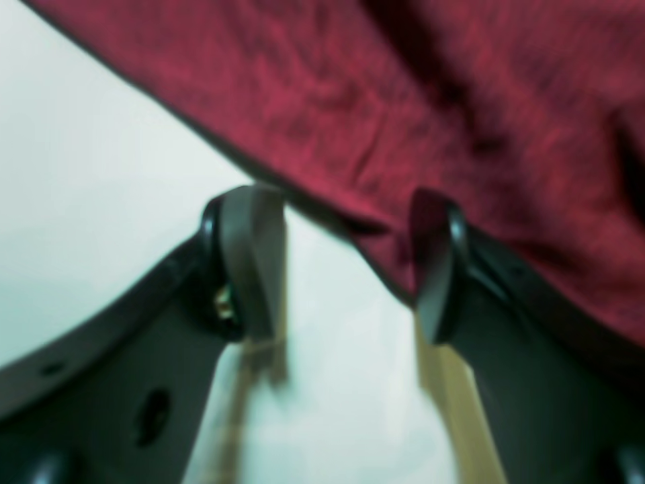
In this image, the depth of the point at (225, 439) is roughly 12.5 cm.
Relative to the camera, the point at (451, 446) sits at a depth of 12.2 cm.
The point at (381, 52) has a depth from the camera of 12.1 cm.
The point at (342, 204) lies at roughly 10.9 cm from the camera.
